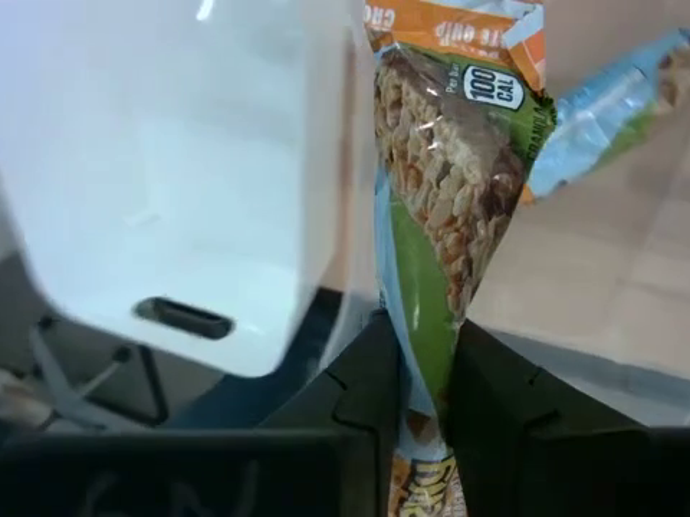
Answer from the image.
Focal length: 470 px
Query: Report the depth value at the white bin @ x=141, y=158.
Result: Around 10.6 inches.
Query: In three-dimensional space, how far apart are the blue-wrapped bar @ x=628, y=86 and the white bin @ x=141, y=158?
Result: Around 9.5 inches.
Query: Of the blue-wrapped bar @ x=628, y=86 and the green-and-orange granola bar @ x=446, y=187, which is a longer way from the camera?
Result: The blue-wrapped bar.
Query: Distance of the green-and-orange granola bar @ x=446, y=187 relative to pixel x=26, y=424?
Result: Around 94.9 inches.
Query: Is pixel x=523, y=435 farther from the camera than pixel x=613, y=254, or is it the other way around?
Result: Pixel x=613, y=254.
